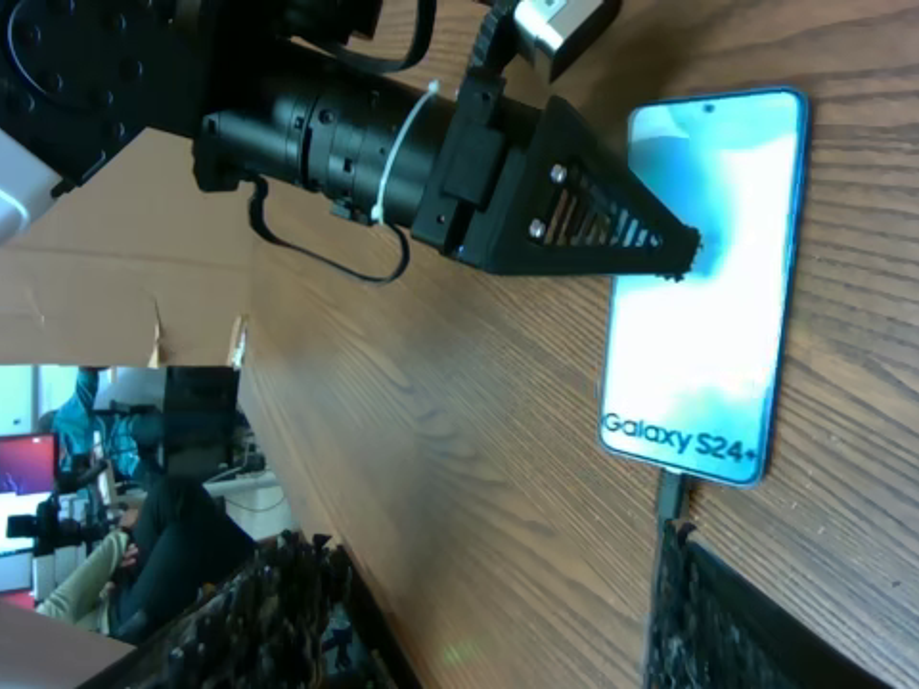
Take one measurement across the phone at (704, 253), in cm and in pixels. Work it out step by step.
Actual size: about 16.1 cm
Opposite edges: (681, 471), (722, 97)
Apparent size = sqrt((722 - 681)^2 + (471 - 97)^2) = 376 px
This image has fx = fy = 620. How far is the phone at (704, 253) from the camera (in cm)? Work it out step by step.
Depth = focal length * actual size / apparent size = 620 * 16.1 / 376 = 26.5 cm
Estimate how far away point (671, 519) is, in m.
0.287
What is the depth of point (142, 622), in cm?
147.5
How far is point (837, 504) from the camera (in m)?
0.229
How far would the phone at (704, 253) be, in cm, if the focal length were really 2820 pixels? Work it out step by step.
Depth = focal length * actual size / apparent size = 2820 * 16.1 / 376 = 120.8 cm
